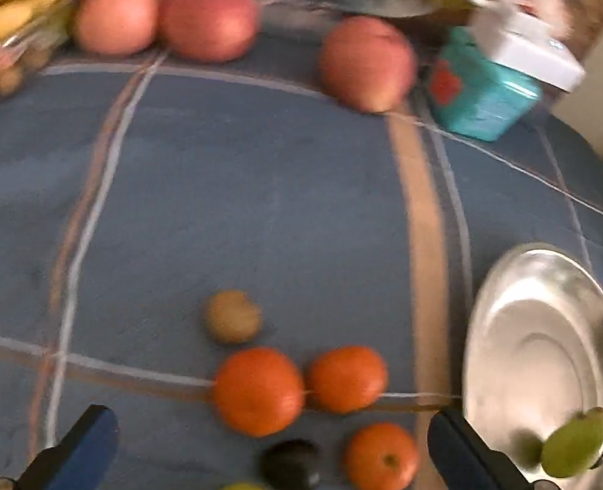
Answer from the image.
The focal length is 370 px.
How far is the dark plum at <291, 467> from where the picture was taken?
A: 8.6 centimeters
B: 14.4 centimeters
Answer:
B: 14.4 centimeters
the depth at the brown fruit at <234, 318>?
A: 16.7 centimeters
B: 9.2 centimeters
C: 2.7 centimeters
D: 5.0 centimeters
Answer:
A: 16.7 centimeters
Depth estimate for the teal box at <483, 99>, please.
A: 17.0 centimeters
B: 78.0 centimeters
C: 28.3 centimeters
D: 47.0 centimeters
Answer:
C: 28.3 centimeters
Distance from camera to the surface at <276, 294>: does it exceed 40 centimeters?
A: No
B: Yes
Answer:
A: No
